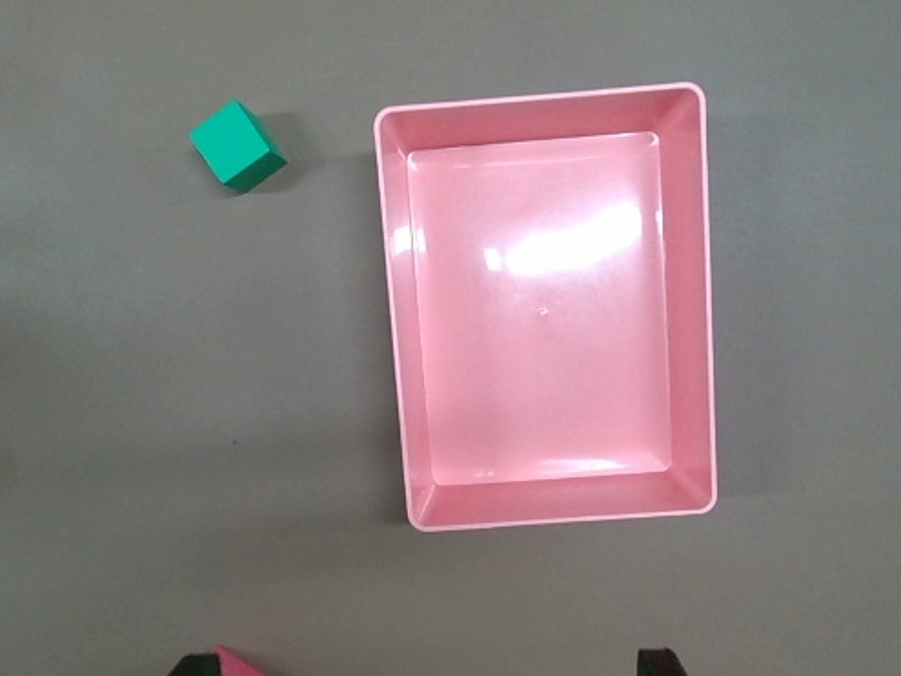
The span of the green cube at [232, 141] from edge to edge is 5 centimetres.
